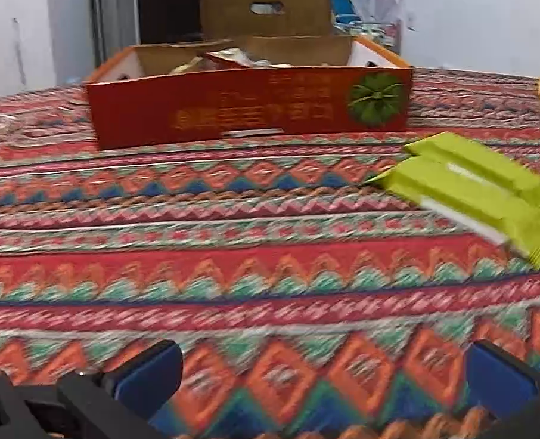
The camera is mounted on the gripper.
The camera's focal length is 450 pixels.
### Estimate depth: point [346, 321]. Report lengths in centimeters. No need to be exact.
Around 22 centimetres

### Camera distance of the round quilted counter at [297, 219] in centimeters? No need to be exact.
No round quilted counter in view

### The patterned counter at [270, 255] is how far from the camera in centimeters? No need to be exact.
Around 27 centimetres

